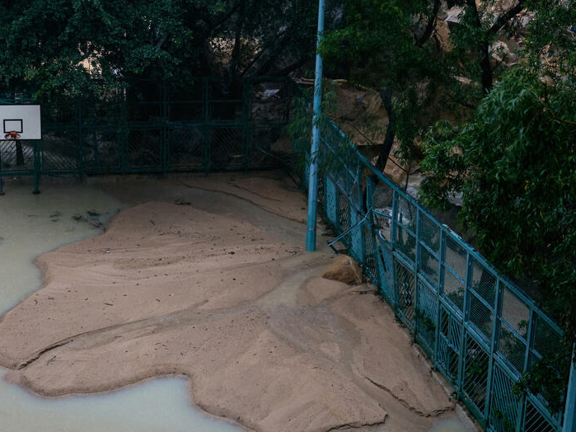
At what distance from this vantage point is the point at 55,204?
19.7 m

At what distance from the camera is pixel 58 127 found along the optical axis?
67.0 ft

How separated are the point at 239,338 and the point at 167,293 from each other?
2.13m

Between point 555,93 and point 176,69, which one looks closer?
point 555,93

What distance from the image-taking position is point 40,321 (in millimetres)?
13405

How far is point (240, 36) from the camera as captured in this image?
74.5 ft

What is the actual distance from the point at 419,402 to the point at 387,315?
8.19 feet

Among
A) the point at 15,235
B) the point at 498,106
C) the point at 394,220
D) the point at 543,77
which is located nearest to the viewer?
the point at 498,106

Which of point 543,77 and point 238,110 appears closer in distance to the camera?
point 543,77

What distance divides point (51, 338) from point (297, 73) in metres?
12.5

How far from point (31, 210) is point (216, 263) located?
587 centimetres

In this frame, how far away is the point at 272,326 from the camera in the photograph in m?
13.0

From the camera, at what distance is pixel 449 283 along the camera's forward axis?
11833 mm

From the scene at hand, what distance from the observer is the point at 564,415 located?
8.24m

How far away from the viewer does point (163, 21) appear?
18471 mm

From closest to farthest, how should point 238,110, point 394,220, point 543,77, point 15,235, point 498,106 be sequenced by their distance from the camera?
point 498,106, point 543,77, point 394,220, point 15,235, point 238,110

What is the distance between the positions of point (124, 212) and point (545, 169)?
13547mm

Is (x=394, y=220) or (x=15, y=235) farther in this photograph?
(x=15, y=235)

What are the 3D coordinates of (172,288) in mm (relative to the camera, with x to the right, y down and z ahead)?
(-1982, 1253, 14429)

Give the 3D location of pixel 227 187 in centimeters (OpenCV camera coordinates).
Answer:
(-151, -71, 2118)

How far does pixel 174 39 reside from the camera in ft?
61.3

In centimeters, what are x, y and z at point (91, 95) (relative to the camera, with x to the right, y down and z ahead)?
(-477, -293, 2038)

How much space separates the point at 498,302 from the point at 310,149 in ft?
25.6
